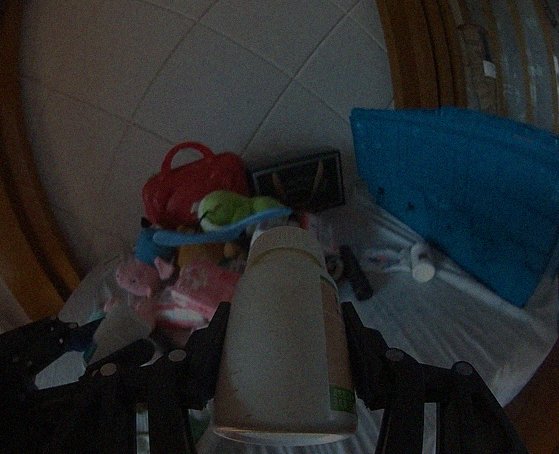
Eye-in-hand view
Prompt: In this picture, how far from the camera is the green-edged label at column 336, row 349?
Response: About 76 millimetres.

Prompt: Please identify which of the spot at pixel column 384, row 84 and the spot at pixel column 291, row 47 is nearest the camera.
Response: The spot at pixel column 291, row 47 is in front.

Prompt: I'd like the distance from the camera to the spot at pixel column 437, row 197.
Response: Maybe 385 millimetres.

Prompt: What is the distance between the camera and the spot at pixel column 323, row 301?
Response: About 89 millimetres from the camera.

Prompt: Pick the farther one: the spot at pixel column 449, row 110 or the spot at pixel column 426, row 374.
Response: It would be the spot at pixel column 449, row 110.

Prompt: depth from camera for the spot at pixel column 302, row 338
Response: Looks like 73 millimetres.

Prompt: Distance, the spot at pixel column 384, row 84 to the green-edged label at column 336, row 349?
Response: Around 1143 millimetres, point to point.

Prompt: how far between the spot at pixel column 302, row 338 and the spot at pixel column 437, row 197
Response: roughly 431 millimetres

